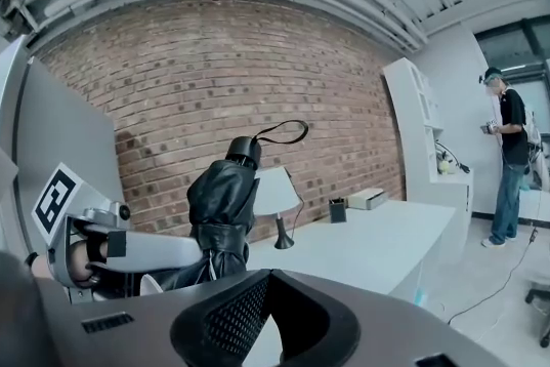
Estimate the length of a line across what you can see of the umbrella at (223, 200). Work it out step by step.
Actual size ≈ 6.5 cm
Edge pixels: (191, 186), (252, 214)
Size in pixels = √((252 − 191)² + (214 − 186)²) = 67 px
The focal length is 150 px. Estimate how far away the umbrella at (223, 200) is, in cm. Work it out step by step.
Distance from the camera = focal length × actual size / size in pixels = 150 × 6.5 / 67 = 14.6 cm
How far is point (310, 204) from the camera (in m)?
0.922
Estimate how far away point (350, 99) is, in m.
1.003
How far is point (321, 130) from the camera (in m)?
0.917
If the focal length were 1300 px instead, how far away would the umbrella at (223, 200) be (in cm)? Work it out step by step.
Distance from the camera = focal length × actual size / size in pixels = 1300 × 6.5 / 67 = 126.1 cm
